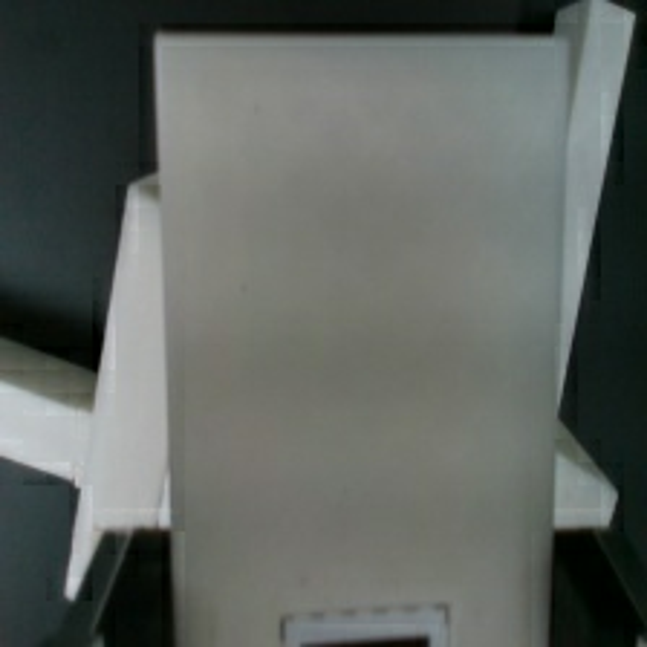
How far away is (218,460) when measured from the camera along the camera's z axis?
2.71 inches

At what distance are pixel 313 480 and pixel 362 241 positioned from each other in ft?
0.07

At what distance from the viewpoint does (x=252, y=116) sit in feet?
0.21

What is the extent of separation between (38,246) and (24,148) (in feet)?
0.09

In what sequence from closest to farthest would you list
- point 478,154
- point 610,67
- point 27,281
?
point 478,154
point 610,67
point 27,281

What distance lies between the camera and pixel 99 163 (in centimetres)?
22.6

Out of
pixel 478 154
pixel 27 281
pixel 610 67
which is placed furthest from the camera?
pixel 27 281

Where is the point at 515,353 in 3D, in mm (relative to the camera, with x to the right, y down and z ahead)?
(29, 3, 70)

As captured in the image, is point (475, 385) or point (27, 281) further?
point (27, 281)

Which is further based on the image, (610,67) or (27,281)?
(27,281)

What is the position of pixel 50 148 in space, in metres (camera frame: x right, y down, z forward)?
(-0.136, -0.047, 0.224)

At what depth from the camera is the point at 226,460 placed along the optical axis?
0.226 ft

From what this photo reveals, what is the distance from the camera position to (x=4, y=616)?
0.25 m

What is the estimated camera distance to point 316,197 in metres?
0.07

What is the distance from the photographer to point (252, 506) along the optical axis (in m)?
0.07

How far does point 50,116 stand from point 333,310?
8.36 inches

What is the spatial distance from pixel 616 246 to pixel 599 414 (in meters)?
0.05

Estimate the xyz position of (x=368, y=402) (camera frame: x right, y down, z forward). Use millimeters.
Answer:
(6, 7, 69)

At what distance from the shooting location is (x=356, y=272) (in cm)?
6.7

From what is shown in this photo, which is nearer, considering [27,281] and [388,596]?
[388,596]

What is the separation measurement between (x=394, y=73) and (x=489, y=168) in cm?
1.6

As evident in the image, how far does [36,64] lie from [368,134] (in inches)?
8.57

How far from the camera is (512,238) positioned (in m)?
0.07
